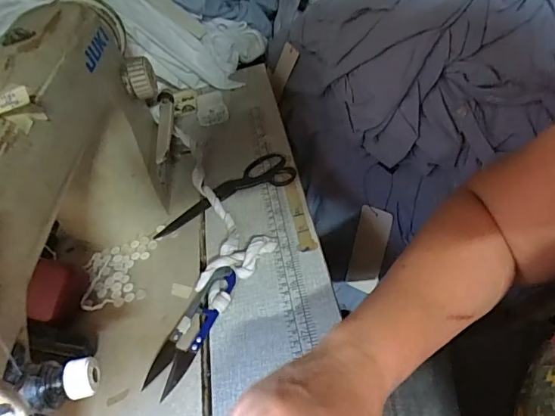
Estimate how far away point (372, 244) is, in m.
0.609
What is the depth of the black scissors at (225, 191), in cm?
50.1
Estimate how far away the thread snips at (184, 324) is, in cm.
37.8
